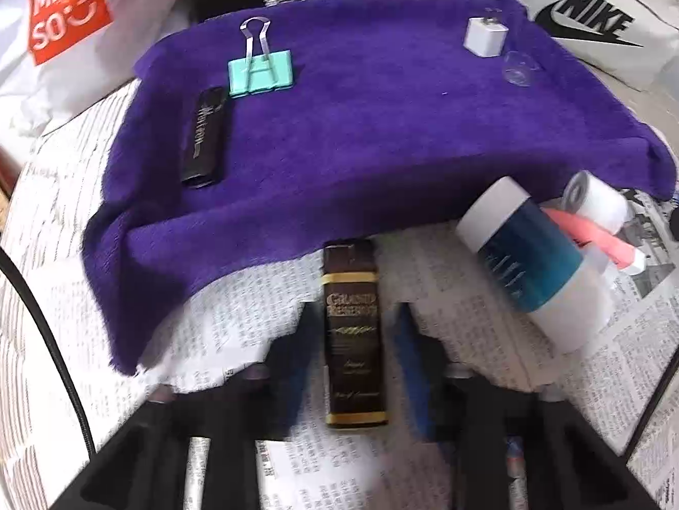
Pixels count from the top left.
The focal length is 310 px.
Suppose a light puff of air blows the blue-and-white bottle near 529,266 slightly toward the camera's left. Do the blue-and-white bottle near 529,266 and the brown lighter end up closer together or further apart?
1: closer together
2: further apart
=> 1
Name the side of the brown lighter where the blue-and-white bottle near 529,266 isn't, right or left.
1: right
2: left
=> 2
